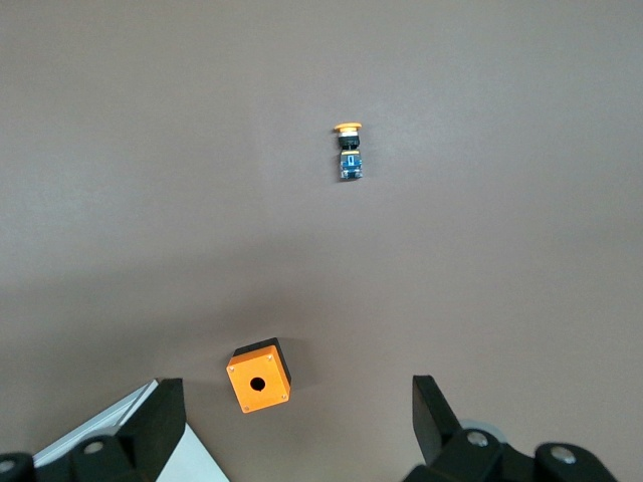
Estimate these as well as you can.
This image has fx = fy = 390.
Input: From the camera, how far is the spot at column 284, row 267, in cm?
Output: 60.0
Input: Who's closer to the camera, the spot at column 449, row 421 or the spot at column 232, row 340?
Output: spot at column 449, row 421
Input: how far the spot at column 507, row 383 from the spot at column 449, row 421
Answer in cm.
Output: 60.7
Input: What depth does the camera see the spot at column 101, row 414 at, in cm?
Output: 62.6
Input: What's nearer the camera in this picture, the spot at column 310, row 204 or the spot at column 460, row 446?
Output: spot at column 460, row 446
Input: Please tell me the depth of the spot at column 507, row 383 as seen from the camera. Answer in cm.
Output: 63.2
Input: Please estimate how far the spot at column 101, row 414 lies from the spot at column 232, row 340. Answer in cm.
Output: 24.8
